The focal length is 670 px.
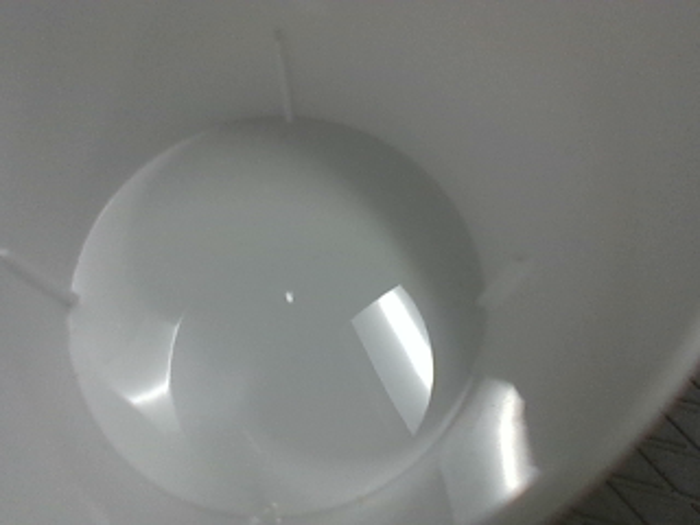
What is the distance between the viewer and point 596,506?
13.9cm

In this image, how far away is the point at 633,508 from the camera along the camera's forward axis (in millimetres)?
137
